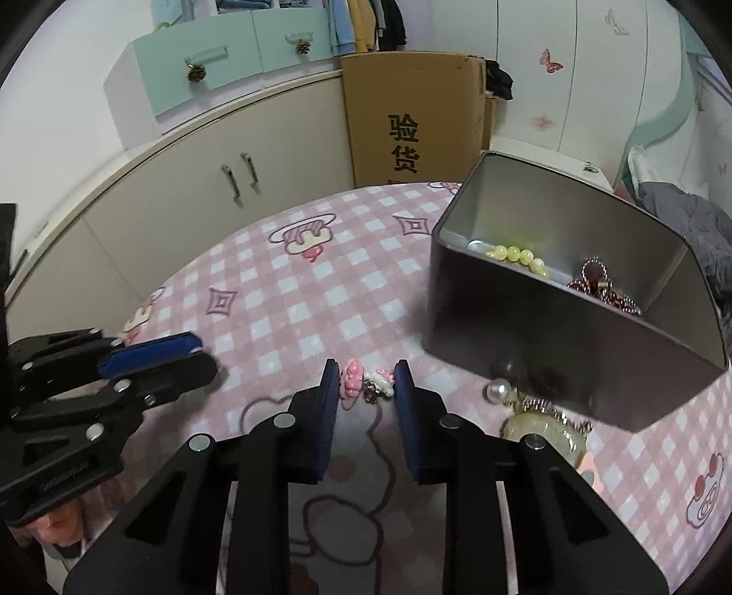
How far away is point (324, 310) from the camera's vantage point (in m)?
0.157

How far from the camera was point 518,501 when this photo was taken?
5.4 cm

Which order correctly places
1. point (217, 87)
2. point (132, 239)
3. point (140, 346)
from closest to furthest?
point (140, 346) → point (132, 239) → point (217, 87)

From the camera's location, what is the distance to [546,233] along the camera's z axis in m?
0.143

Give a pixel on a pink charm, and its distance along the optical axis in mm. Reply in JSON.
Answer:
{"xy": [350, 382], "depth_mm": 127}

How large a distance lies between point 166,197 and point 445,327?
626mm

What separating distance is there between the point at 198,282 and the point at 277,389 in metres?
0.113

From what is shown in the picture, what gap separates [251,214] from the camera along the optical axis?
2.333 feet

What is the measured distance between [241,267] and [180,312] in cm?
5.6

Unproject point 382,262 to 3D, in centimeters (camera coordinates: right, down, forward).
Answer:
(1.1, -2.3, 17.7)

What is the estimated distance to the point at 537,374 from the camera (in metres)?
0.099

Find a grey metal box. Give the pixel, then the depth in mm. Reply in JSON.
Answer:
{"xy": [540, 339], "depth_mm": 85}

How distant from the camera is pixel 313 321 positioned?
0.500 feet

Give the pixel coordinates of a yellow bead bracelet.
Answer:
[517, 256]

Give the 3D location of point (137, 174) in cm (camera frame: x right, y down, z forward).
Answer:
(-45.5, -24.8, 38.5)

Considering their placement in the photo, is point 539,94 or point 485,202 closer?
point 485,202

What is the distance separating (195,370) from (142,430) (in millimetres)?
67

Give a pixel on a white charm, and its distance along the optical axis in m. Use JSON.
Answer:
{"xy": [382, 381], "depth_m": 0.123}

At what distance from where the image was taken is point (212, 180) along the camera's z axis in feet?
1.833

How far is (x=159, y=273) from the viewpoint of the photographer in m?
0.519
